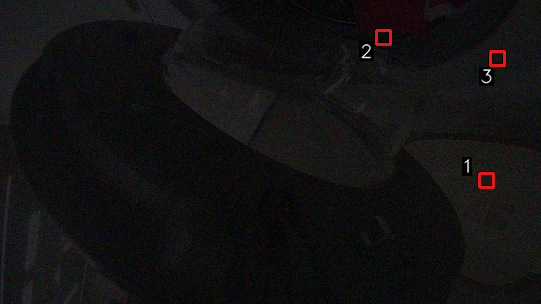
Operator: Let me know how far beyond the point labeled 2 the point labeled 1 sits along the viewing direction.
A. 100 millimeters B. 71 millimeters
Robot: B
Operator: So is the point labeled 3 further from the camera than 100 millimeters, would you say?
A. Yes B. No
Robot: A
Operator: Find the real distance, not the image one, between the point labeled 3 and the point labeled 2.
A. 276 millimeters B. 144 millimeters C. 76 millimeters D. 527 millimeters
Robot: B
